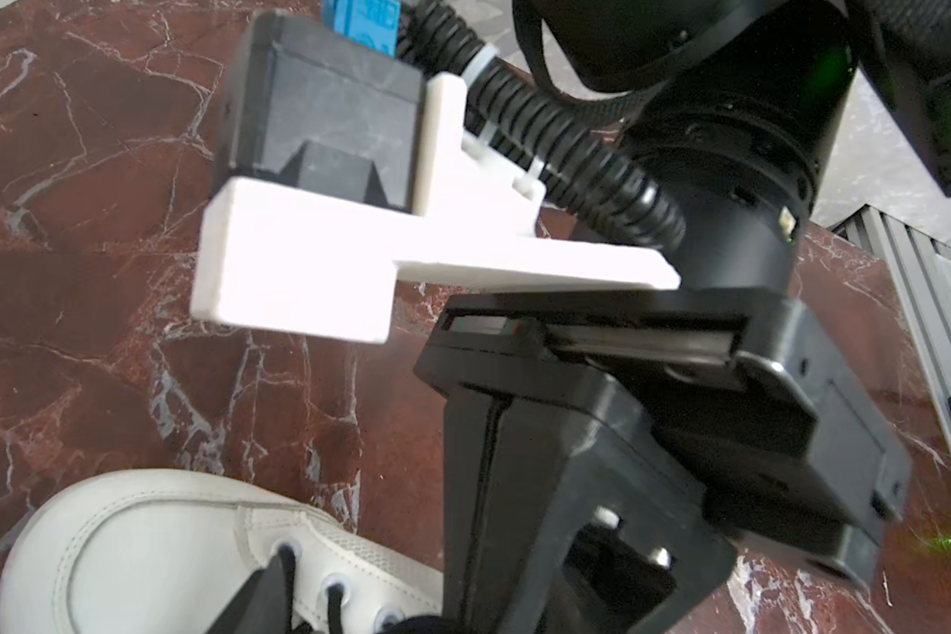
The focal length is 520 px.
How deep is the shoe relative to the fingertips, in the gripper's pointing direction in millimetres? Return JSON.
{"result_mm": 52}
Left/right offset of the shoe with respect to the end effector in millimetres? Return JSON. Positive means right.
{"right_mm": -85}
